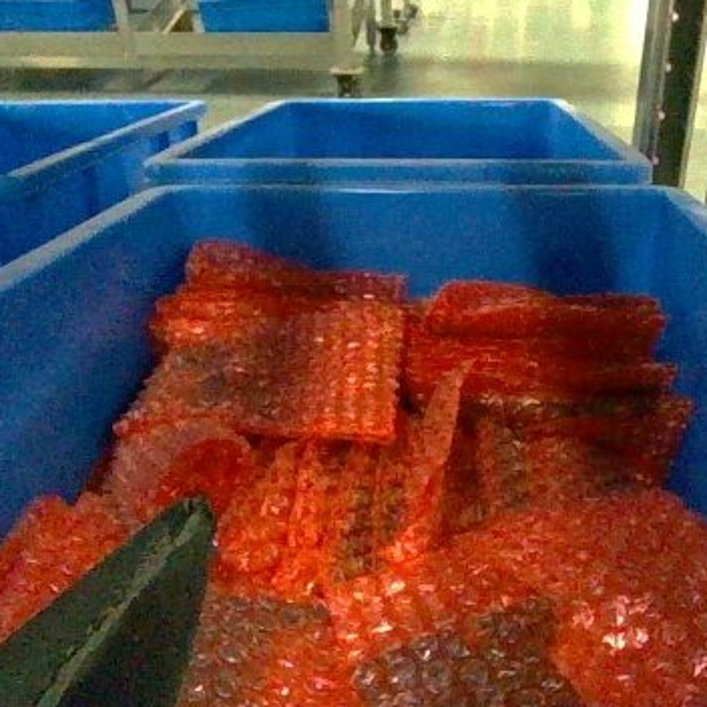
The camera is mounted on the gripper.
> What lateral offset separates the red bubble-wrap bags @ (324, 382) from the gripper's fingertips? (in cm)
7.8 left
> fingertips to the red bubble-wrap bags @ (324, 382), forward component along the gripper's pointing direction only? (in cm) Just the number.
25.7
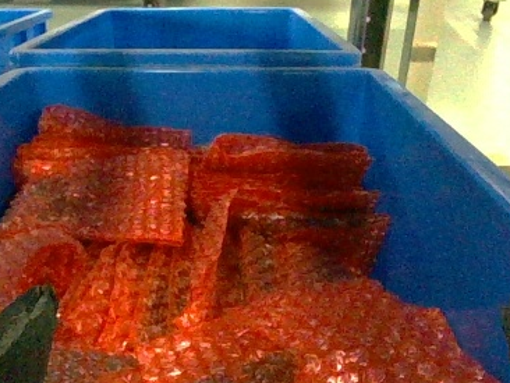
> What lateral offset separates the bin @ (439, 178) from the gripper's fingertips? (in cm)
11.4 right
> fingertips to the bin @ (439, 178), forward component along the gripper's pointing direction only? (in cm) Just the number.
20.9
